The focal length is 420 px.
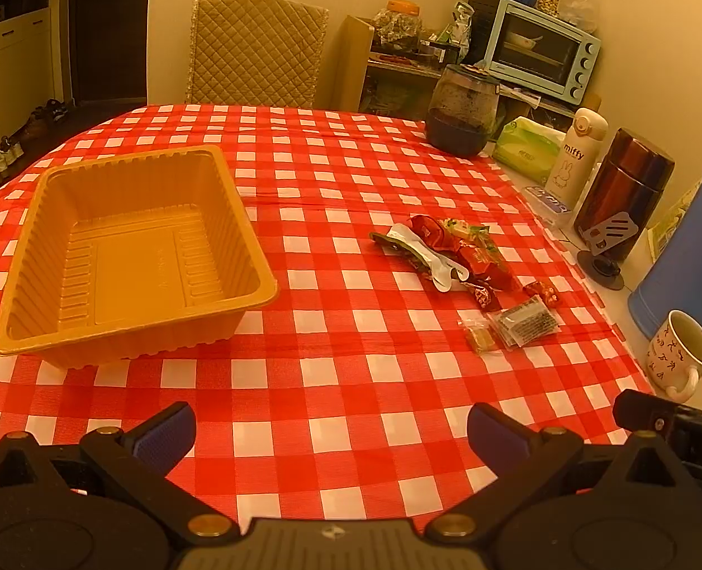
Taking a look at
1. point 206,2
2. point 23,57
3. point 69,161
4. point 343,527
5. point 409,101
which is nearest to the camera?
point 343,527

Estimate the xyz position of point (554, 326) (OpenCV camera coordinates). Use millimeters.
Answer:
(220, 42, 411)

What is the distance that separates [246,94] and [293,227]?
101.2 centimetres

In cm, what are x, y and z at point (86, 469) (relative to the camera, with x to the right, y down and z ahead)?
(-6.1, 4.2, 7.5)

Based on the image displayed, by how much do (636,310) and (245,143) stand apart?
2.108 feet

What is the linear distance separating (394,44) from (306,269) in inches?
46.04

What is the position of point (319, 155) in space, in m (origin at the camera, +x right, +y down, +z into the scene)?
(-0.048, -0.206, 0.636)

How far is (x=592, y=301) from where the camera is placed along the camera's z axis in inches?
19.17

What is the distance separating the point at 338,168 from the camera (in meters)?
0.61

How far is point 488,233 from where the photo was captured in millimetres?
521

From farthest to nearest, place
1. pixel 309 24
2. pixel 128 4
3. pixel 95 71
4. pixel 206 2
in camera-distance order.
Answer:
pixel 95 71 → pixel 128 4 → pixel 309 24 → pixel 206 2

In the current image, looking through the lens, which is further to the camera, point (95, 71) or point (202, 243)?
point (95, 71)

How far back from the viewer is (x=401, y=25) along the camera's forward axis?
1220 millimetres

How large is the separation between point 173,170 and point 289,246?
0.549ft

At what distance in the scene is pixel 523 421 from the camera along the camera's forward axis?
33.1 centimetres

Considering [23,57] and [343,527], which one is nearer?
[343,527]

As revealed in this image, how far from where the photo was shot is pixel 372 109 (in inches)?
59.88

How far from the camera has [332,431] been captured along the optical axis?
295mm

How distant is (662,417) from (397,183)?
1.718 feet

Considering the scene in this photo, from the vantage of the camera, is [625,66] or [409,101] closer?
[625,66]

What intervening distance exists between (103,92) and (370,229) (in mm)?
3313

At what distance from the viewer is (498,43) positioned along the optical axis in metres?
1.20

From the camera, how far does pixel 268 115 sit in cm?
74.7
